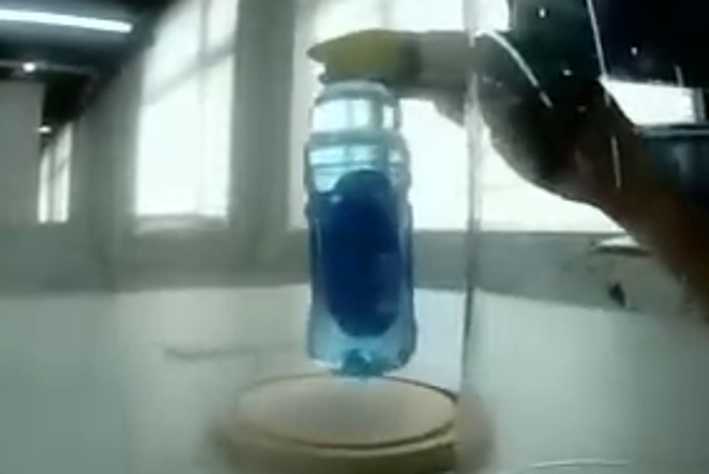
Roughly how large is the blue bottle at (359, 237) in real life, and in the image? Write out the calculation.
Actual size ~ 17.7 cm
Edge pixels: (355, 83), (363, 376)
Size in the image = sqrt((363 - 355)**2 + (376 - 83)**2) = 293 px
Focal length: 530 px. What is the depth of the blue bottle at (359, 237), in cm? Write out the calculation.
Depth = focal length * actual size / size in the image = 530 * 17.7 / 293 = 32.0 cm
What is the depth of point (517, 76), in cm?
31.6
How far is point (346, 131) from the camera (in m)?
0.30
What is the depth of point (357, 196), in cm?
29.9
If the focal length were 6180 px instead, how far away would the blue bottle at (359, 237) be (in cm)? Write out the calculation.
Depth = focal length * actual size / size in the image = 6180 * 17.7 / 293 = 373.3 cm
